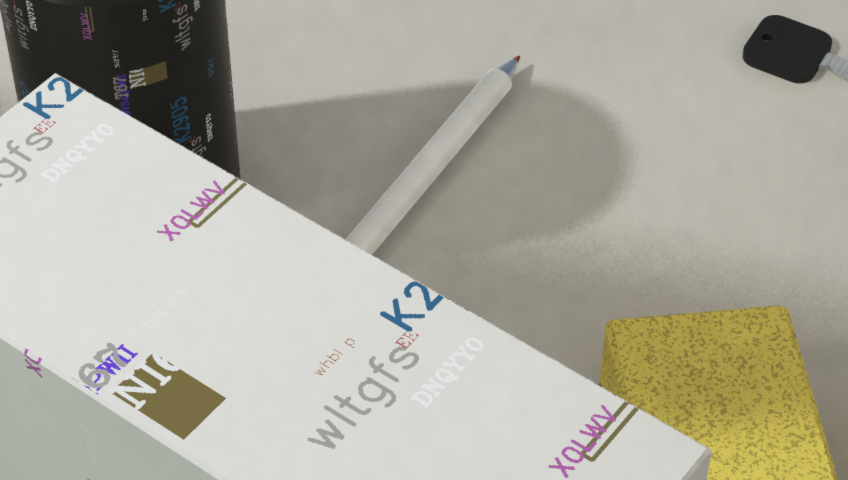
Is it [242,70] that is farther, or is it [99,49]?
[242,70]

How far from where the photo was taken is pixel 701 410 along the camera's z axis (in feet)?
2.064

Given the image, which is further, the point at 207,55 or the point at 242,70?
the point at 242,70

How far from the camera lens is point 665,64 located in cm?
77.9

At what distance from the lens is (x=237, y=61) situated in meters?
0.779

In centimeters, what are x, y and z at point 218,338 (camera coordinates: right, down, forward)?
(-4.1, 1.9, 42.3)

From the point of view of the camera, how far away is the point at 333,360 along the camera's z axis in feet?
1.376

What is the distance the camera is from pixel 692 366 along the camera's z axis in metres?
0.640

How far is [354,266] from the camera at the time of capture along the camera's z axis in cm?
43.6

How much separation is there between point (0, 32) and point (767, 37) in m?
0.282

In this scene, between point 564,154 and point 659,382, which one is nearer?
point 659,382

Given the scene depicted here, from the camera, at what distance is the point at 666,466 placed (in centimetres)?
40.3

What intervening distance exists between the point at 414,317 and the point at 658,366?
0.226m

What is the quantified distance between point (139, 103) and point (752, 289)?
0.211m

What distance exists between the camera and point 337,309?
1.405ft

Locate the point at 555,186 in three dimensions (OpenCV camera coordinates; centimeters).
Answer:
(4.5, -1.8, 73.8)

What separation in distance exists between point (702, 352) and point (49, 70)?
0.705 ft
